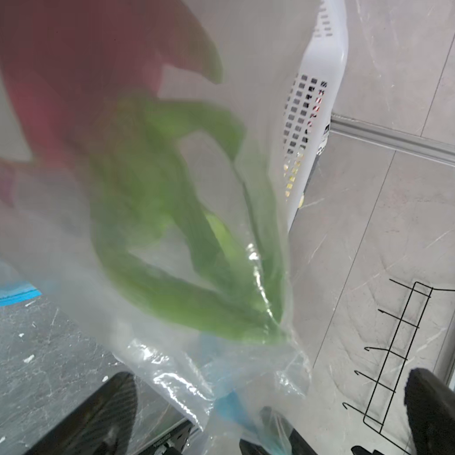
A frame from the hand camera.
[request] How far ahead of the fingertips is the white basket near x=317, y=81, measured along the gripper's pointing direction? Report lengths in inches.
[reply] 14.9 in
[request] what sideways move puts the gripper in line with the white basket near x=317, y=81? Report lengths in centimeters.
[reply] 6.3 cm to the right
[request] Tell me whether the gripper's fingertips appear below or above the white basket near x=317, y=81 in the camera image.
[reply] below
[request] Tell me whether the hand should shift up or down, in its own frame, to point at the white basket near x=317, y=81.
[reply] up
